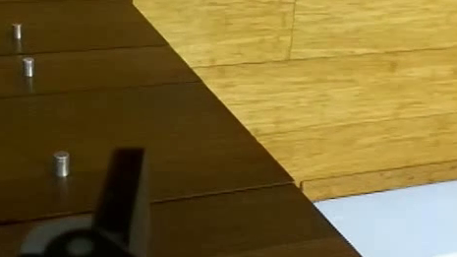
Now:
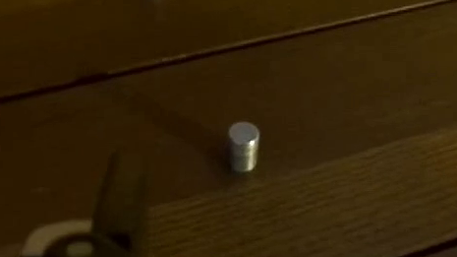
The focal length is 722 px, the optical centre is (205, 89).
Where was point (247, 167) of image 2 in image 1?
out of view
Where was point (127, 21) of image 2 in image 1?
[40, 193]
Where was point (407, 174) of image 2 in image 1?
out of view
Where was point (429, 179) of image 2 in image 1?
out of view
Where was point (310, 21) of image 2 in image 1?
[160, 196]
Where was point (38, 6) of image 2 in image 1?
out of view
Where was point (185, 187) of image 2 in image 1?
out of view
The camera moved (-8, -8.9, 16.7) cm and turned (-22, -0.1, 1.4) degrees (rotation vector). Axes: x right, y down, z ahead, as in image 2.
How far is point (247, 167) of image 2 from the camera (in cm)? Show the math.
Match in image 1: out of view, so can't triangulate
Depth by eye ≈ 27.4 cm
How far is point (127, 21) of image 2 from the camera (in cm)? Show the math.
Match in image 1: (40, 193)
Lens distortion: small
With the camera's turn undone = (40, 193) rotated by (22, 0.1, -1.4) degrees = (38, -84)
Shift in y = -84 - 21 = -105 px
Pixels from centre = -84 - 89 = -173 px
Depth = (focal length * move down - pixels from centre * move ahead) / shift = (722 * (-8.9) - (-173) * 16.7) / (-105) = (-6425.8 - (-2889.1)) / (-105) = -3536.7 / (-105) = 33.7 cm
